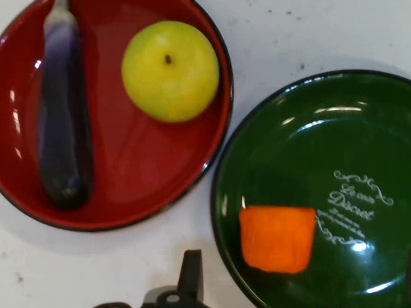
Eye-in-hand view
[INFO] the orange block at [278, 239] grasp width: 2.2in.
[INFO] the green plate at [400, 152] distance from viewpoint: 15.8in.
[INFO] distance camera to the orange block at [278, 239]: 13.6in.
